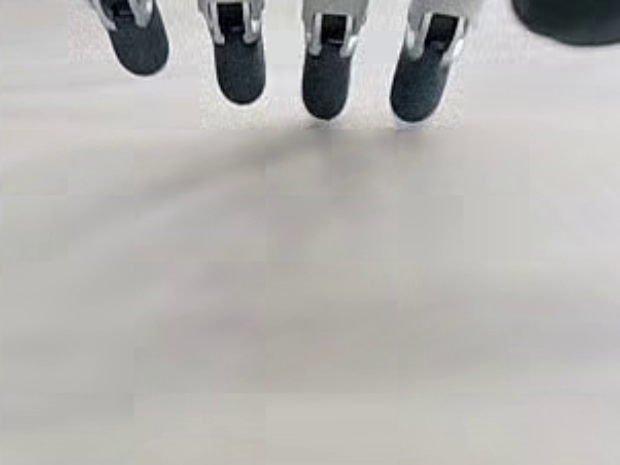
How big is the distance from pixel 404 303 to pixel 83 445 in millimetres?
87

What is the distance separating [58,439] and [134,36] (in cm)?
9.8

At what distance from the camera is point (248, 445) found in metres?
0.14

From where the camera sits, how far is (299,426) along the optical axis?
0.15 metres

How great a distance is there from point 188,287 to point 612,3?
0.14 metres

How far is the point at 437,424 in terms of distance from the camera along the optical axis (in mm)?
142

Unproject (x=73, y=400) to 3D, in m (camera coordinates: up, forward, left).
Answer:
(-0.043, 0.161, 0.061)

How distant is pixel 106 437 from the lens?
0.15 m

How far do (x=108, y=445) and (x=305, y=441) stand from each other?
0.05 m

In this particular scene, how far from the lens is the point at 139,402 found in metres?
0.16

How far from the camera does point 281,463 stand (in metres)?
0.14

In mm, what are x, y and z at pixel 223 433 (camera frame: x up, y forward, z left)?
(-47, 147, 20)

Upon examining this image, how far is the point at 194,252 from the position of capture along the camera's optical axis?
189 mm

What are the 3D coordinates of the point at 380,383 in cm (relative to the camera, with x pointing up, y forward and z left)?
(-3.6, 15.2, -1.7)

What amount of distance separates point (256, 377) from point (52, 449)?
52 millimetres

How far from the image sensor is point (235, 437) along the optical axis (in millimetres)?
147

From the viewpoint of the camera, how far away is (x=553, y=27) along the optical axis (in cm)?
7.1

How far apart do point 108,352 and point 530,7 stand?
138 millimetres
